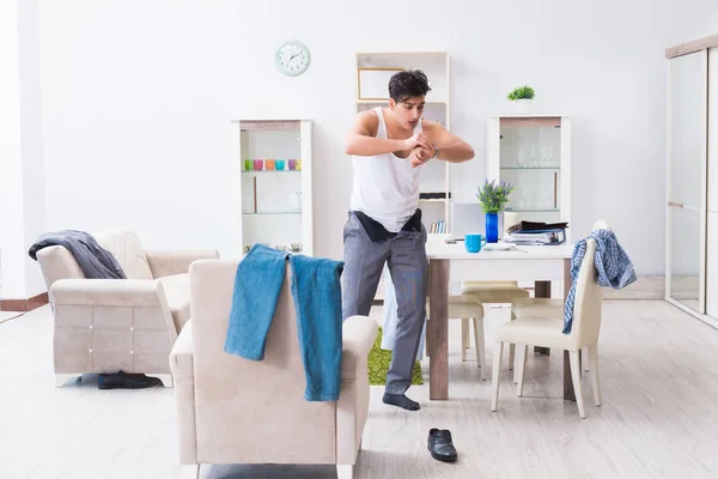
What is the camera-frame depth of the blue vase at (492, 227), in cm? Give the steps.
Edge pixels: (492, 211), (492, 243)
Actual size parallel to the image plane ≈ 15.6 cm
Size in pixels = 243 − 211 = 32 px
Focal length ≈ 930 px
Distance = focal length × actual size / size in pixels = 930 × 15.6 / 32 = 453.4 cm
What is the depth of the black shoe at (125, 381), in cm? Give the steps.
Edge pixels: (97, 384), (154, 383)
Actual size parallel to the image plane ≈ 28.7 cm
Size in pixels = √((154 − 97)² + (384 − 383)²) = 57 px
Distance = focal length × actual size / size in pixels = 930 × 28.7 / 57 = 468.3 cm
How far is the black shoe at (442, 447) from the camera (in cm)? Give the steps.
Edge pixels: (444, 429), (444, 462)
Actual size parallel to the image plane ≈ 12.8 cm
Size in pixels = 462 − 429 = 33 px
Distance = focal length × actual size / size in pixels = 930 × 12.8 / 33 = 360.7 cm
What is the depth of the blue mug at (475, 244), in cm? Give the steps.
Edge pixels: (464, 242), (484, 242)
Actual size parallel to the image plane ≈ 9.4 cm
Size in pixels = 484 − 464 = 20 px
Distance = focal length × actual size / size in pixels = 930 × 9.4 / 20 = 437.1 cm
